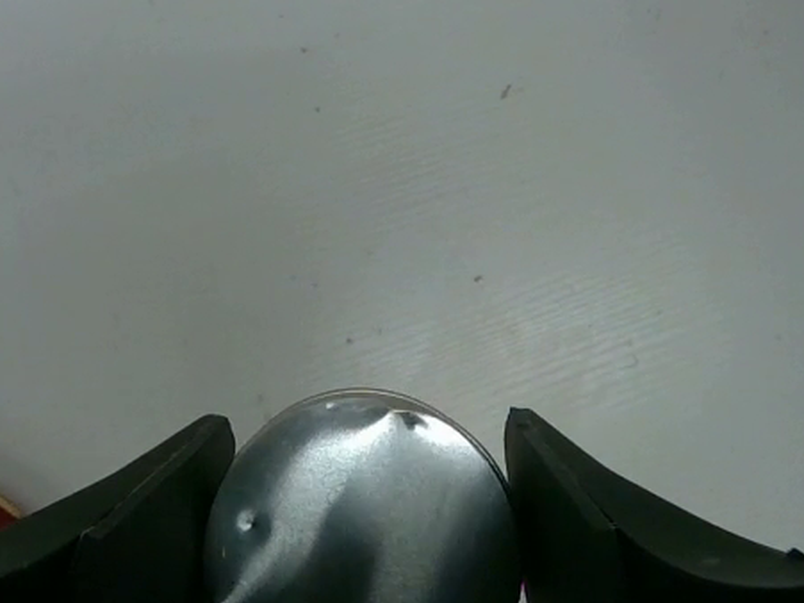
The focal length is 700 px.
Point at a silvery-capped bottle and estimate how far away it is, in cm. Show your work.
Position in the image: (357, 555)
Opposite edges: (205, 581), (515, 534)
Apparent span = √((515 - 205)² + (581 - 534)²) = 314 px
Physical span ≈ 5.0 cm
Depth = focal length × physical span / apparent span = 700 × 5.0 / 314 = 11.1 cm
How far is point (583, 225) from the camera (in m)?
0.308
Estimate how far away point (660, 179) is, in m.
0.312
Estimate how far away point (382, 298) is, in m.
0.303
